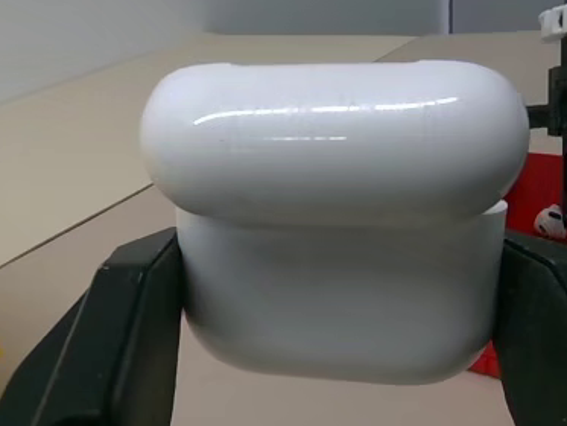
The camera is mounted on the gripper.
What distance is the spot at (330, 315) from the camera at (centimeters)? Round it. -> Somewhere near 9 cm.
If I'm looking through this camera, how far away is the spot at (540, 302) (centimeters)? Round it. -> It's roughly 8 cm from the lens.
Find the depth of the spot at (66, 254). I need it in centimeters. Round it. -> The camera is 35 cm from the spot at (66, 254).
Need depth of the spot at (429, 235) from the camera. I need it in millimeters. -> About 83 mm from the camera.
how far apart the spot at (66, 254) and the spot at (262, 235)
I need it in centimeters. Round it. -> Around 29 cm.
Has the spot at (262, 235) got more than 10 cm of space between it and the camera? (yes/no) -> no
